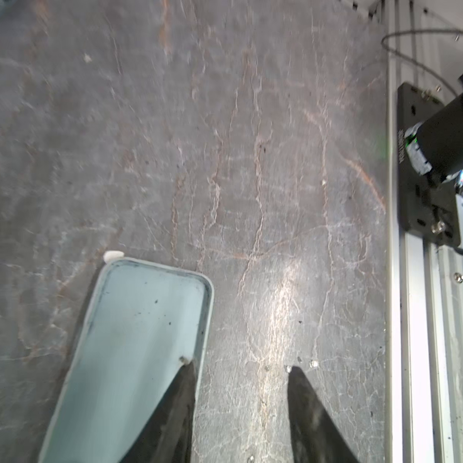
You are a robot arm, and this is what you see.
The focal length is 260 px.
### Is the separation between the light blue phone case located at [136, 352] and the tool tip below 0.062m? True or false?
false

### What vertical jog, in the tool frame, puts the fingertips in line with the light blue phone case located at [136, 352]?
down 0.051m

